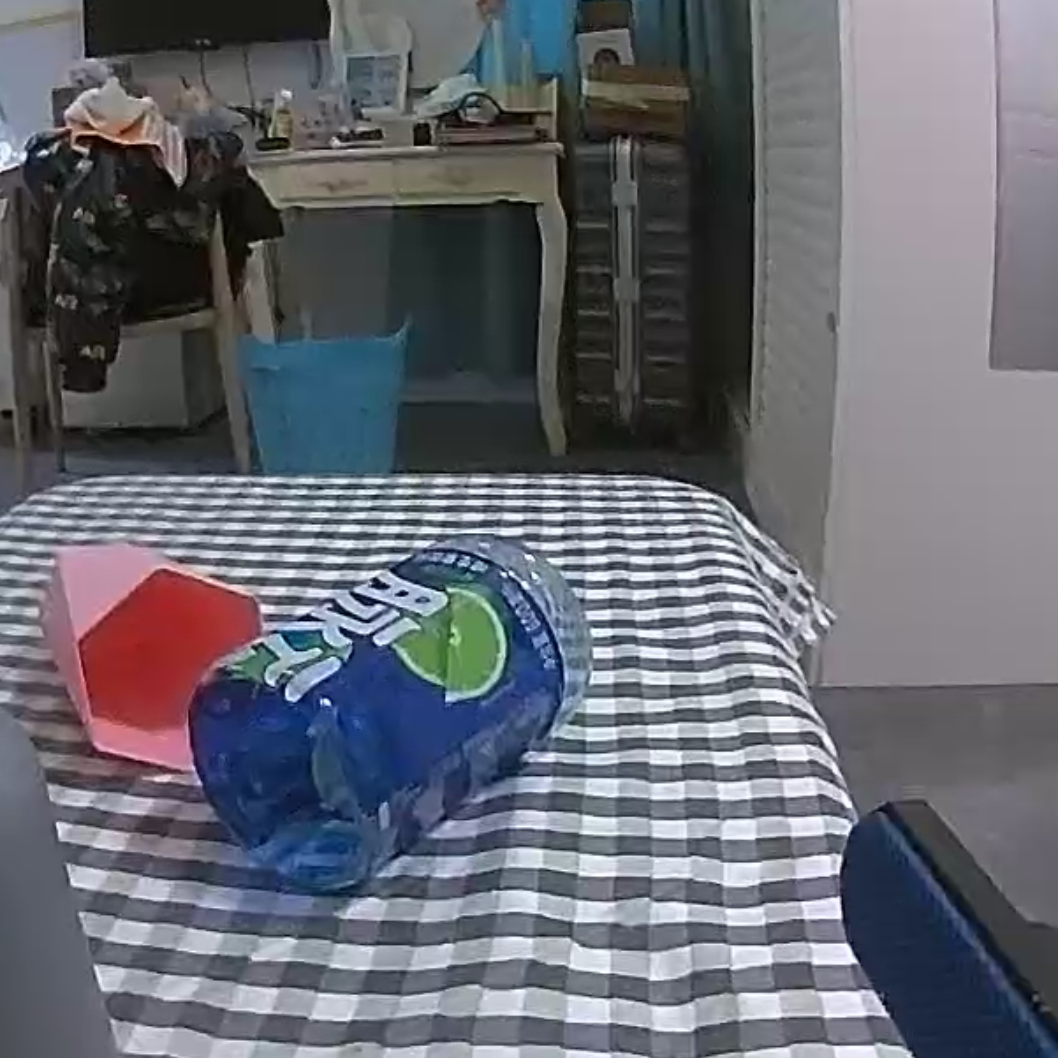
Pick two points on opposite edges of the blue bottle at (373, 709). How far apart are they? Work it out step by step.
Physical size ~ 12.5 cm
Edge pixels: (224, 824), (557, 570)
Size in the image = sqrt((557 - 224)**2 + (824 - 570)**2) = 419 px
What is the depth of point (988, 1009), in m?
0.07
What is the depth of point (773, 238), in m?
1.79
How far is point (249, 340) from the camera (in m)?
2.22
